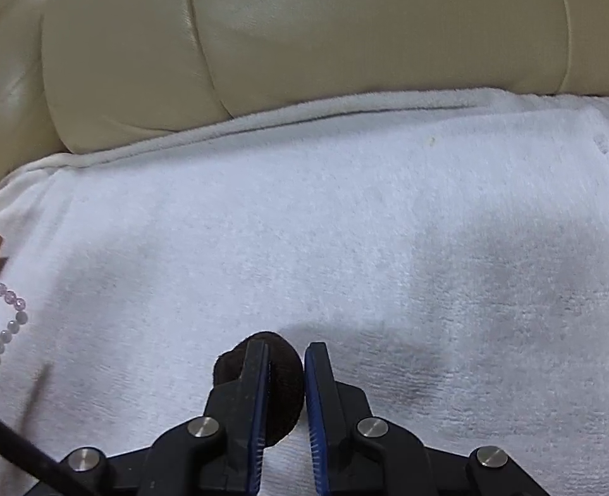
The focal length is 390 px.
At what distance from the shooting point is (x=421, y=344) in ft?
0.495

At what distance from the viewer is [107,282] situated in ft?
0.705

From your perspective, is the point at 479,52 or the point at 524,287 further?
the point at 479,52

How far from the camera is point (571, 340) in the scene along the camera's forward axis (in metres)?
0.131

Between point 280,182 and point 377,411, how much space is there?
0.477 feet

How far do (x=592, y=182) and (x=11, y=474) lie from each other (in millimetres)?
369

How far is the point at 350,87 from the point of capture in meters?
0.260

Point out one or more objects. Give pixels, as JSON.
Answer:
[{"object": "hair tie", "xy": [285, 394]}]

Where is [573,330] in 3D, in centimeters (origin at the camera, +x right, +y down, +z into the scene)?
(11.4, 3.4, 13.2)

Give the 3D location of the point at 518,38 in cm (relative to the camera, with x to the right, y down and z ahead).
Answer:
(15.6, -14.9, 21.8)

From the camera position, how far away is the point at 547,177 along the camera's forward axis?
186 millimetres

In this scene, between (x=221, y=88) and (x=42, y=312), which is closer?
(x=42, y=312)

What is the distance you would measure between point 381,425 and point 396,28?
24.8 centimetres

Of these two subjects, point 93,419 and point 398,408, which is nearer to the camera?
point 398,408

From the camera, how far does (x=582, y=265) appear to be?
148 millimetres

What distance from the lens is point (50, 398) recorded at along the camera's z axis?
0.557 feet

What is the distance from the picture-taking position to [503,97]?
0.237 meters

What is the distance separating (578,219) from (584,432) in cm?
10.7
